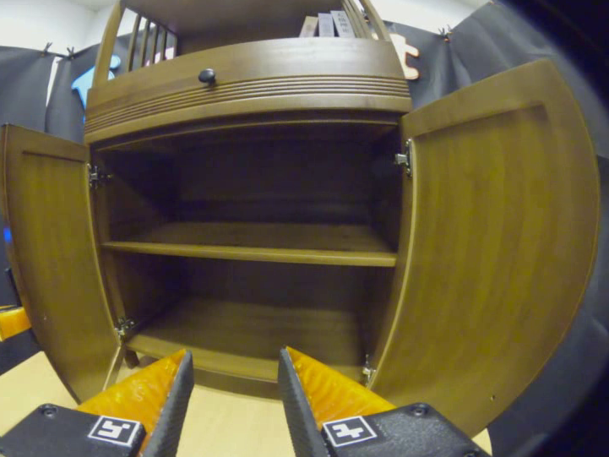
Operator: Camera-to-pixel (358, 193) range? Tell me briefly.
Robot: Around 65.9 cm.
Operator: how much further is pixel (295, 194) than pixel (220, 446) from the cam
Tell me briefly.
Robot: About 33.9 cm.
Operator: At what distance from the camera does pixel (418, 257) appear? Answer in a sentence.
Robot: It's about 31.6 cm away.
Operator: Need depth of pixel (75, 414) from the camera. Answer in a sentence.
Robot: That's 4.2 cm.
Operator: I need to know if pixel (42, 100) is closer than 42 cm to the camera.
Robot: no
Operator: Measure pixel (295, 194) to pixel (42, 100), straight line. Answer in a sentence.
Robot: The distance is about 116.8 cm.
